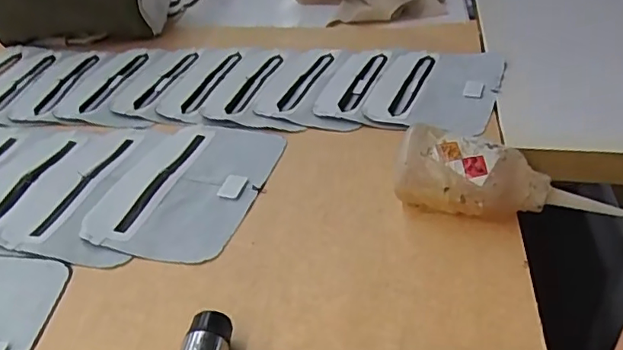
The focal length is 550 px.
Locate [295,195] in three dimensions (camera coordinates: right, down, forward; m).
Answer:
(-0.014, 0.018, 0.487)

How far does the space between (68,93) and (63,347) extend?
0.384m

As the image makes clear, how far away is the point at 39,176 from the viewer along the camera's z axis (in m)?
0.524

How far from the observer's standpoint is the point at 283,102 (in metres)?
0.619

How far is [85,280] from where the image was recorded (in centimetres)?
41.8

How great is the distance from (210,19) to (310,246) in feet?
2.046

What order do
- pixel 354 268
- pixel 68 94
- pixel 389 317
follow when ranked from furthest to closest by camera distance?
1. pixel 68 94
2. pixel 354 268
3. pixel 389 317

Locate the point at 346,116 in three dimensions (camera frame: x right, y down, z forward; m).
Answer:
(0.037, -0.062, 0.583)

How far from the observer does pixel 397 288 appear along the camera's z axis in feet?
1.281

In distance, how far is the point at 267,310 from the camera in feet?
1.266

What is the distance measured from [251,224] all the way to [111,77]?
0.342 m

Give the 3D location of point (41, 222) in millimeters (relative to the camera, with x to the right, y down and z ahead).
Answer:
(-230, 41, 471)

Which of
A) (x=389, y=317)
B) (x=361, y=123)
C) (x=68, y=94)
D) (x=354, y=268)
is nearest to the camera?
(x=389, y=317)

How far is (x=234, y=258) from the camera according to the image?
1.408ft

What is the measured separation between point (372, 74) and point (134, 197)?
31.5cm

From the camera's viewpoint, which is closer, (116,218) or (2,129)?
(116,218)

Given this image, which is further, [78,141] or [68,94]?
[68,94]

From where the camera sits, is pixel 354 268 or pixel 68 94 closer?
pixel 354 268

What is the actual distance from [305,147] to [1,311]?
0.970 ft

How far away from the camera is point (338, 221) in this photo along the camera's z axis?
46.1cm

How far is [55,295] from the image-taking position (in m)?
0.406

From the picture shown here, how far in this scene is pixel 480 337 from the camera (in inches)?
13.91

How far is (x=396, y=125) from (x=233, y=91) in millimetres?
199
